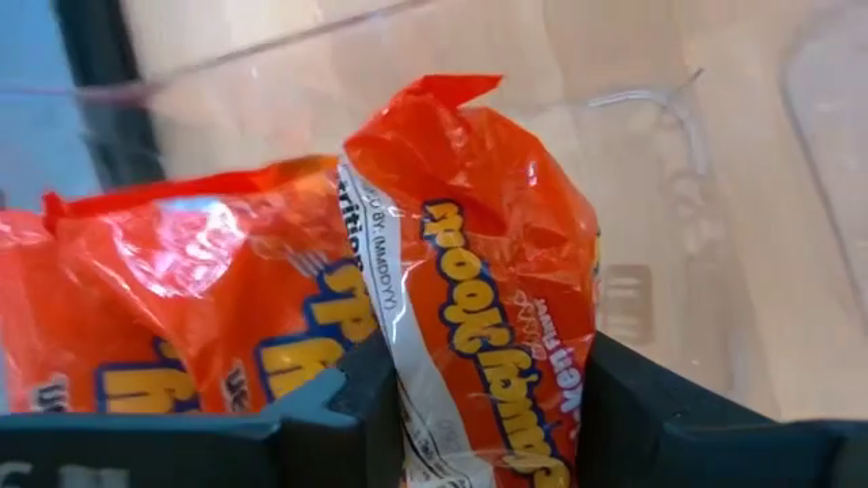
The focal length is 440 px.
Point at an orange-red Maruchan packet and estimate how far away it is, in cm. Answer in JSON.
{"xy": [471, 221], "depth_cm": 7.6}
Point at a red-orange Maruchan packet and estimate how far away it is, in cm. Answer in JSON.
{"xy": [88, 363], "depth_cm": 10.7}
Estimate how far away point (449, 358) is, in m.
0.074
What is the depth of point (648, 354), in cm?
17.7
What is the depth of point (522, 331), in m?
0.073
